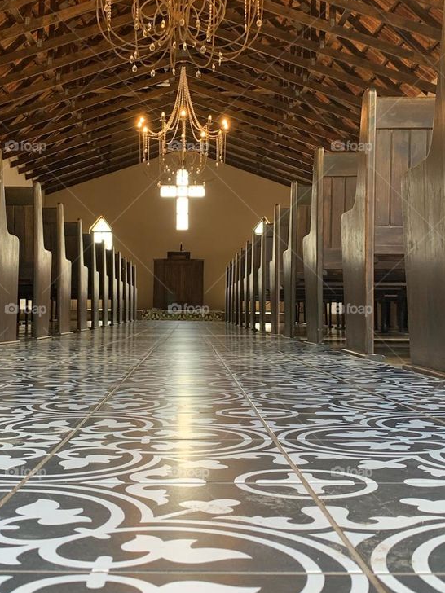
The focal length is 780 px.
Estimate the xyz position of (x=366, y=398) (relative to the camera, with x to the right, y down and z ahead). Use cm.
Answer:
(37, 27, 207)

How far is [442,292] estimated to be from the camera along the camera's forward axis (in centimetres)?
245

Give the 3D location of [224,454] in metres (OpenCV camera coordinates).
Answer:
(0.00, 0.26, 1.27)

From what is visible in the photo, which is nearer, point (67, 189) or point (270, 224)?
point (270, 224)

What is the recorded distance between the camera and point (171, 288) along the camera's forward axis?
21216 millimetres

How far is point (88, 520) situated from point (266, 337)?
565cm

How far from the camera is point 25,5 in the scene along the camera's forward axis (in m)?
10.7

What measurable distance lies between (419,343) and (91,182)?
2026cm

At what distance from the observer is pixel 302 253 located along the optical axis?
544 cm

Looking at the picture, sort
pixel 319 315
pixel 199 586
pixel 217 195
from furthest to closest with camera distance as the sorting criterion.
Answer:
pixel 217 195 → pixel 319 315 → pixel 199 586

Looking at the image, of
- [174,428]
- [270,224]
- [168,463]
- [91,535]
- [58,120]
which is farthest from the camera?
[58,120]

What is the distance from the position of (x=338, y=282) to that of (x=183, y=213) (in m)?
14.3

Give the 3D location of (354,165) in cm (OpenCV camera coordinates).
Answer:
(82, -82, 486)

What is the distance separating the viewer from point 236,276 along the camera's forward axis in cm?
1222

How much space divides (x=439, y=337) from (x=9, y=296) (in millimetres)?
3092

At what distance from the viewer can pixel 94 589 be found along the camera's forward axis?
2.16 ft

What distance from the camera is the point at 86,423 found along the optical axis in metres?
1.59

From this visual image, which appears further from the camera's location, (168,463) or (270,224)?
(270,224)

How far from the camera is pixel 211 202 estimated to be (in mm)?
22113

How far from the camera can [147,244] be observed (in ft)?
72.1

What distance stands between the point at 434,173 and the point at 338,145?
719 centimetres

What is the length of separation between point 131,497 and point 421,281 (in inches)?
75.8

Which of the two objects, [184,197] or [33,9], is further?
[184,197]
